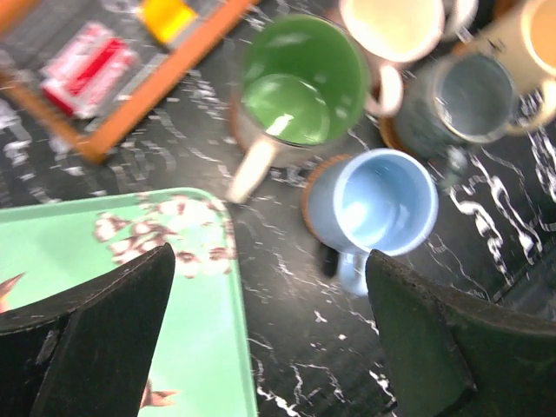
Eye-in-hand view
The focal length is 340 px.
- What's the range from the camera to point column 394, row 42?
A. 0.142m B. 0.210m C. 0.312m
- C
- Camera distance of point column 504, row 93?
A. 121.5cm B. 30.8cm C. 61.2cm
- B
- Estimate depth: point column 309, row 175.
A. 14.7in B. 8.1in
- A
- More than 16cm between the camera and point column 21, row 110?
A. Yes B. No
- A
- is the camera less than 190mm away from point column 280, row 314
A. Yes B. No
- B
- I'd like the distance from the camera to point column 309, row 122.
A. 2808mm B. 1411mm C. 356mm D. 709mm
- C
